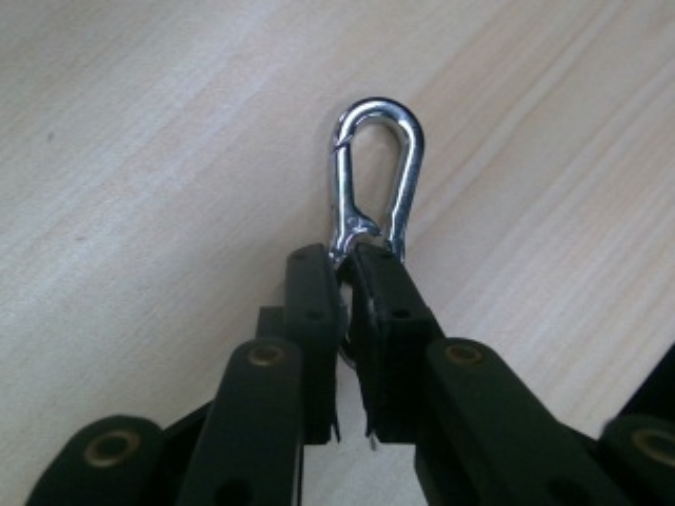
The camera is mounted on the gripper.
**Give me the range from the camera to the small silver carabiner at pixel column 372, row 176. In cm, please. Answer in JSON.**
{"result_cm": 12.0}

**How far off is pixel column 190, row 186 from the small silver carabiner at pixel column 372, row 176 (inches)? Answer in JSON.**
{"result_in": 1.8}

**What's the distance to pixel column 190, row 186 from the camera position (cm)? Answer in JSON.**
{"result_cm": 10.7}

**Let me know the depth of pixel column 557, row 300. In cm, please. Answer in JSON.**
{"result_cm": 13.6}

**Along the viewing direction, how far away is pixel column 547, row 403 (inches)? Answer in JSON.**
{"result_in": 5.3}

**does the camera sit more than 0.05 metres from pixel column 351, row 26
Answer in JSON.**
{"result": true}

